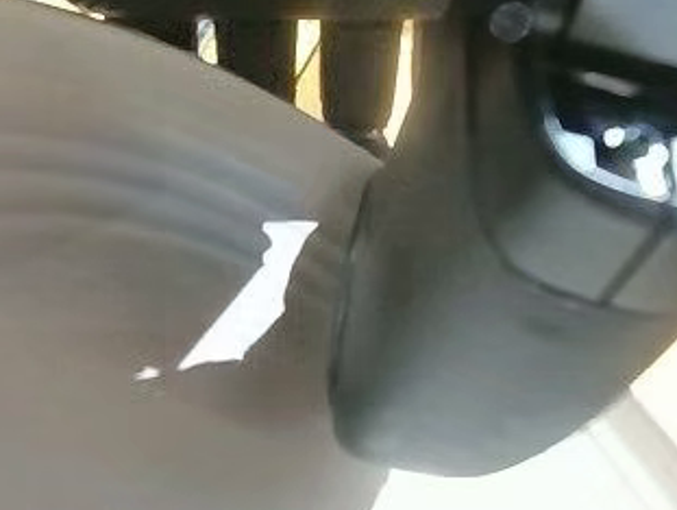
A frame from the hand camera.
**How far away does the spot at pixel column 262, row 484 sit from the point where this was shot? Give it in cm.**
It's about 9.1 centimeters away.

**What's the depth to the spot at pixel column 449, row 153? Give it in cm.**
The camera is 5.0 centimeters from the spot at pixel column 449, row 153.

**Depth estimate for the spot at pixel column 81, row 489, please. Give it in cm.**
Somewhere near 8.6 centimeters.

